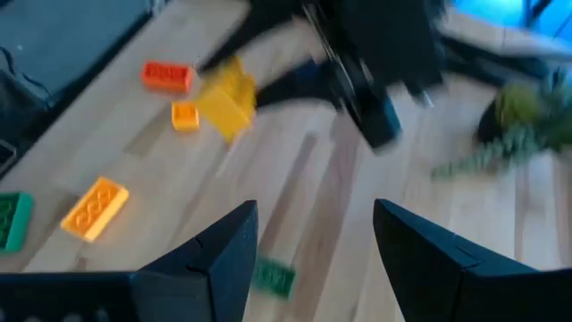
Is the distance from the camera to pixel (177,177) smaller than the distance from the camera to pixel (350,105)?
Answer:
Nope.
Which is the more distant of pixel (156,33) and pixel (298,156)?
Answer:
pixel (156,33)
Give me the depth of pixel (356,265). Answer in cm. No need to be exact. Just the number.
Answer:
35
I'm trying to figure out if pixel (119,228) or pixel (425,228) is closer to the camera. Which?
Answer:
pixel (425,228)
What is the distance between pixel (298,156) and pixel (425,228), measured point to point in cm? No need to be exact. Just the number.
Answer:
33
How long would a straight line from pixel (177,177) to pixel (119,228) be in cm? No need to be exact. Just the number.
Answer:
9
